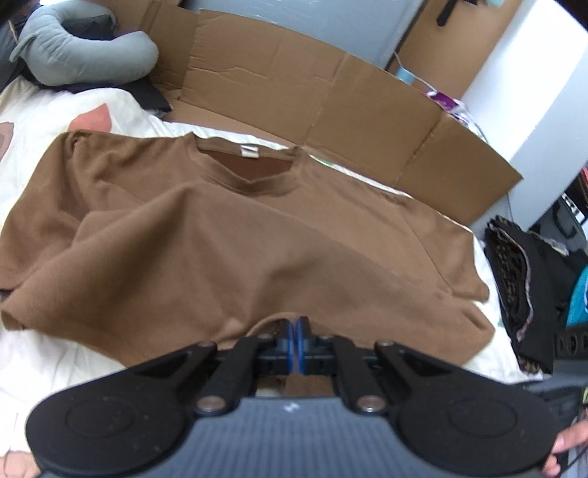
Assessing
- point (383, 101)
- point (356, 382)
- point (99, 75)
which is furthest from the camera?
point (383, 101)

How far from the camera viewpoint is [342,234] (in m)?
0.326

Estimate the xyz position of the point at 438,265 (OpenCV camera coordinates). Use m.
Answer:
(0.221, 0.010, 0.374)

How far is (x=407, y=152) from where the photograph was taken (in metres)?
0.439

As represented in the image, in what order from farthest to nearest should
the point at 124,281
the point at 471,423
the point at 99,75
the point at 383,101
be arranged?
1. the point at 383,101
2. the point at 99,75
3. the point at 124,281
4. the point at 471,423

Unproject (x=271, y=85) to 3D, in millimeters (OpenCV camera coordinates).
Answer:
(-37, -297, 403)

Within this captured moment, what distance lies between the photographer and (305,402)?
0.200 ft

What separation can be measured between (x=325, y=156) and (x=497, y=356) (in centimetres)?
43.5

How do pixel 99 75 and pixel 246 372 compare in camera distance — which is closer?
pixel 246 372

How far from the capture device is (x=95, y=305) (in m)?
0.128

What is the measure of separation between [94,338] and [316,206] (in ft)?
0.934

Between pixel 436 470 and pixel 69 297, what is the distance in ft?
0.556

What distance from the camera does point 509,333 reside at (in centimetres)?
35.5

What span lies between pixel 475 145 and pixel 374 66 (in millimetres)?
227

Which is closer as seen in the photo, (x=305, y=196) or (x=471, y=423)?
(x=471, y=423)

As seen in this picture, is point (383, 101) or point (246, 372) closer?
point (246, 372)

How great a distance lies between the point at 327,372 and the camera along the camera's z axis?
96mm

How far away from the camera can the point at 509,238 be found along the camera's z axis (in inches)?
16.16

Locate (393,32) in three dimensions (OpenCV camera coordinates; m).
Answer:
(0.174, -0.388, 0.327)

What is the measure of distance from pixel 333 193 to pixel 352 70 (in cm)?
21.8

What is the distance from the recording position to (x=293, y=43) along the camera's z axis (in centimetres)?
34.6

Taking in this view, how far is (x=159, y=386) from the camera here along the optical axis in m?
0.062

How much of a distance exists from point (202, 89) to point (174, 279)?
429 mm
